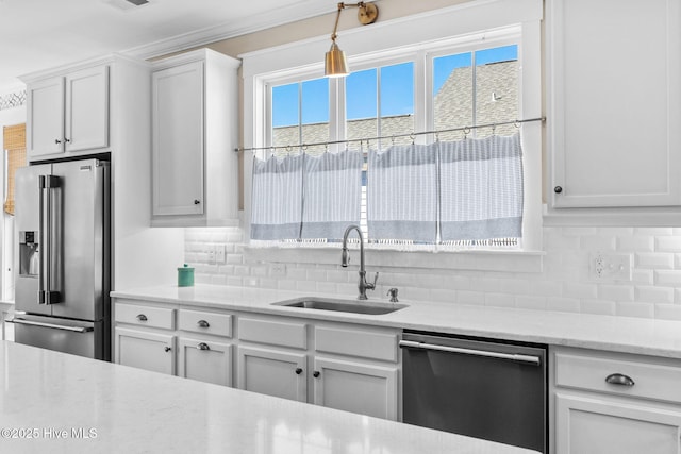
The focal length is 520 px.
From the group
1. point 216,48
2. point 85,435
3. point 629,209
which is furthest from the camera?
point 216,48

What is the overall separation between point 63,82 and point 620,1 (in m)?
3.55

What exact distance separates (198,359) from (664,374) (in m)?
2.33

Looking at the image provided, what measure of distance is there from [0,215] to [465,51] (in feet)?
16.1

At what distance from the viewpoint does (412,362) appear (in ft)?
7.59

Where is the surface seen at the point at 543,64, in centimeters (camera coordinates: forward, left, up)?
(269, -105, 85)

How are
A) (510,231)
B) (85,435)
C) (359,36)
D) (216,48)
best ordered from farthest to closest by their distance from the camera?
(216,48), (359,36), (510,231), (85,435)

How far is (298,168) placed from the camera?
345 cm

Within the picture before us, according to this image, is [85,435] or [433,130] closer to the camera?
[85,435]

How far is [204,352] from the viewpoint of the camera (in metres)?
3.01

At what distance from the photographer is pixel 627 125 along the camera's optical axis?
2148 mm

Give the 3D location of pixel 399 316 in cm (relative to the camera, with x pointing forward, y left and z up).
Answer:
(250, -29, -43)

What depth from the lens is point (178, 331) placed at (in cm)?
315

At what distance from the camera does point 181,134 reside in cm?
362

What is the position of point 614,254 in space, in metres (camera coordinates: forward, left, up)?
(2.52, -1.33, -0.13)

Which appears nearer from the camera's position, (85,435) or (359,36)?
(85,435)

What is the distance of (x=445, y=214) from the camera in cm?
293

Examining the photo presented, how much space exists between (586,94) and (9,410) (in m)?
2.32

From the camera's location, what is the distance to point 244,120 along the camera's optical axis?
372cm

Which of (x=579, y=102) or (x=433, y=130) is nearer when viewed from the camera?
(x=579, y=102)

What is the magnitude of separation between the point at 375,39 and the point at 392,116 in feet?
1.58

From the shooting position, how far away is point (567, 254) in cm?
263

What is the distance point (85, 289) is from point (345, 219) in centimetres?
180
